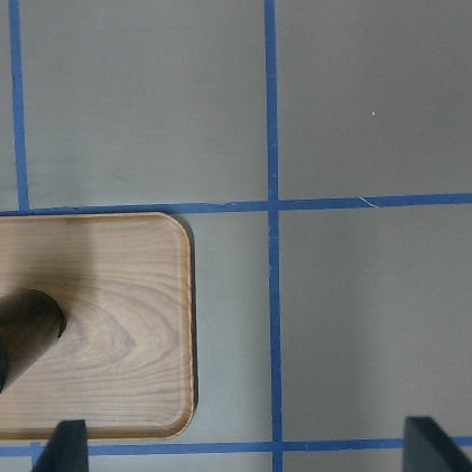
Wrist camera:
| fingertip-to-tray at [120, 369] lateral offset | 96mm to the left. |
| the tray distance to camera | 518mm. |
